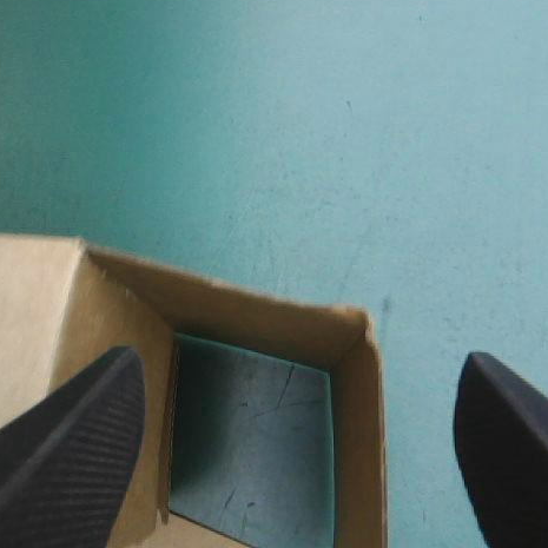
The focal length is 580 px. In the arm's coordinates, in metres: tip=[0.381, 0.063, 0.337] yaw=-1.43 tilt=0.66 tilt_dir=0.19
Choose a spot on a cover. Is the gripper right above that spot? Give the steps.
Cover: at (255, 443)
Going straight down, the gripper lands at: (308, 406)
Offset right in the picture ≈ -0.032 m
Offset up in the picture ≈ -0.022 m
Picture right, in the arm's axes = (cos(yaw), sin(yaw)) = (cos(-1.43), sin(-1.43)) = (0.140, -0.990)
Picture up, in the arm's axes = (-sin(yaw), cos(yaw)) = (0.990, 0.140)
Move = offset right · picture right + offset up · picture up = -0.032 · (0.140, -0.990) + (-0.022) · (0.990, 0.140) = (-0.026, 0.029) m
Goal = tip + move = (0.381, 0.063) + (-0.026, 0.029) = (0.355, 0.092) m
Distance to move = √((-0.026)² + 0.029²) = 0.039 m
Lined up (within 0.02 m)? 0.039 ≥ 0.02, so no
